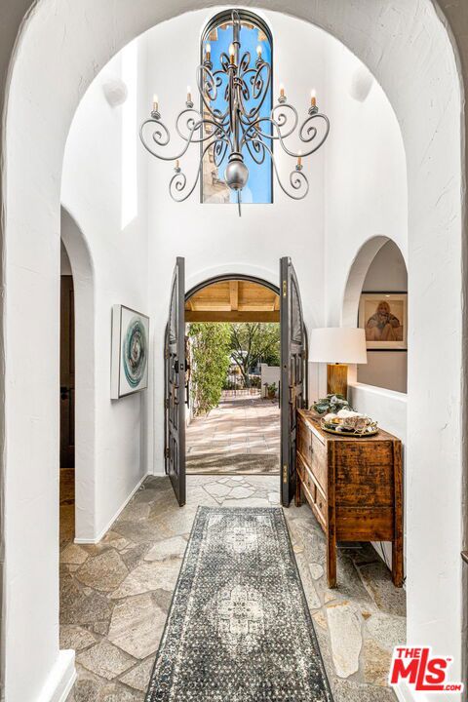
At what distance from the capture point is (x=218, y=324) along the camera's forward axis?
8.59 meters

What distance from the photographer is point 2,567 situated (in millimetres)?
905

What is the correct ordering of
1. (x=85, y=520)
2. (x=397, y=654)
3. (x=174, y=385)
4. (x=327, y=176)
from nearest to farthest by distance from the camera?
(x=397, y=654), (x=85, y=520), (x=174, y=385), (x=327, y=176)

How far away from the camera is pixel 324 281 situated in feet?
12.7

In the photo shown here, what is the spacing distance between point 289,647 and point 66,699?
0.89m

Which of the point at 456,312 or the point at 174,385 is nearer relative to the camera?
the point at 456,312

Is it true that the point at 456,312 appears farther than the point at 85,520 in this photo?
No

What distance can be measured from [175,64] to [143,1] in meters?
3.51

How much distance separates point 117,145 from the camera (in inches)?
114

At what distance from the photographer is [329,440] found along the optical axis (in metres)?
2.01

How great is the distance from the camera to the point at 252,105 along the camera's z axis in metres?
3.74

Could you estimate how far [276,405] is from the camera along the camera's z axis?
10.1m

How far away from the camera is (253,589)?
192 cm

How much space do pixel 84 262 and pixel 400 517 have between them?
2.52 meters

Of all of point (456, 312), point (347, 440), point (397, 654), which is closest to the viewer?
point (456, 312)

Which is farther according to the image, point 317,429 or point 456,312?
point 317,429

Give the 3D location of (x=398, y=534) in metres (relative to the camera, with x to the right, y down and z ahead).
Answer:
(0.92, 1.02, 1.95)

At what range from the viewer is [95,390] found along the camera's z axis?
2475 mm

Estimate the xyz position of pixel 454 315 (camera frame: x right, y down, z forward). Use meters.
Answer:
(0.59, -0.10, 0.94)

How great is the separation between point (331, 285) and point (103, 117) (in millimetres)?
2443

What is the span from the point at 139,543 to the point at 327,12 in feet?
9.48

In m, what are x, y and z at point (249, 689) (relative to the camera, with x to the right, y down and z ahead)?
(0.06, 1.31, 1.35)

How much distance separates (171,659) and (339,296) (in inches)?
112
